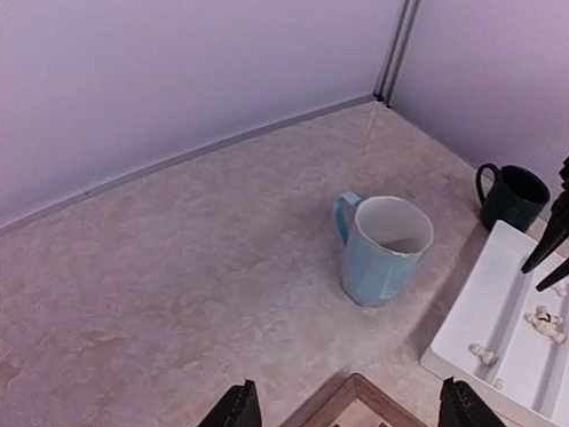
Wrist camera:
Is the gripper more to the left than the blue mug is?
Answer:
yes
Give the along-axis distance from the fingertip plane to the blue mug. (Unit: m)
Answer:
0.26 m
